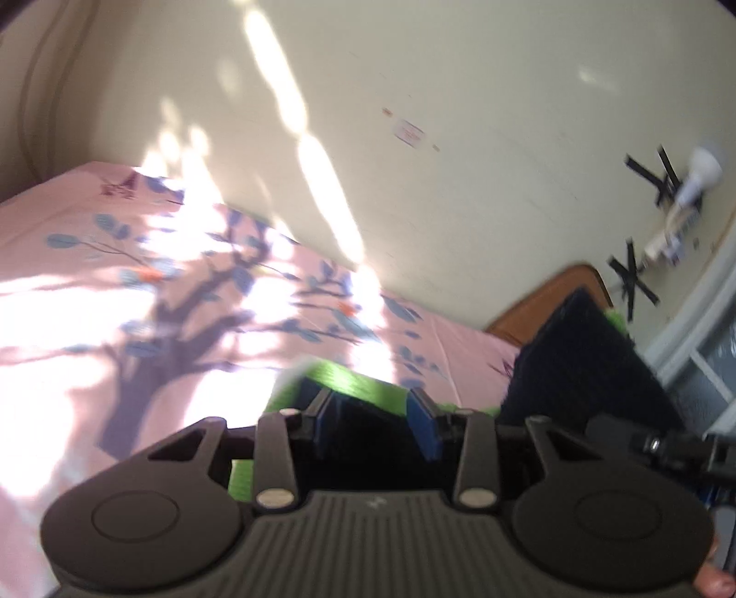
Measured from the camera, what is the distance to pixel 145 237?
294 mm

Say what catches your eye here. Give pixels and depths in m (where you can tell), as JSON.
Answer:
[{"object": "pink flowered bedsheet", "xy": [138, 322], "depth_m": 0.213}, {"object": "taped power strip", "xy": [667, 230]}]

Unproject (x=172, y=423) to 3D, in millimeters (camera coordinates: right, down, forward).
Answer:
(-123, 65, 173)

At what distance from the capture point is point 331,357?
1.029ft

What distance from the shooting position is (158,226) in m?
0.322

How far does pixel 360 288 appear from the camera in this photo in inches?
18.00

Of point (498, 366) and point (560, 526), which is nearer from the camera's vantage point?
point (560, 526)

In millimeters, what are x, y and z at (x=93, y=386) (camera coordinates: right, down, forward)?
(-174, 43, 153)

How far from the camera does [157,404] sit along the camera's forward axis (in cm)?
17.6

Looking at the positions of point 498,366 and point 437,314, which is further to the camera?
point 437,314

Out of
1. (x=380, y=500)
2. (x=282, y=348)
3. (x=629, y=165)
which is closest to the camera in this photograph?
(x=380, y=500)

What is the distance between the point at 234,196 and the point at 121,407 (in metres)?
0.330

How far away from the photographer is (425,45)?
1.052 ft

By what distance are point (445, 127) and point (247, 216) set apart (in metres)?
0.281

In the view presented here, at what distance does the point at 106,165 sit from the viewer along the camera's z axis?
1.084 ft

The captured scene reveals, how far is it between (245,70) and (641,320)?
2.846ft

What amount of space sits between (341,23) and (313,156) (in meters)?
0.182

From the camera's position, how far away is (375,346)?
36.2 cm
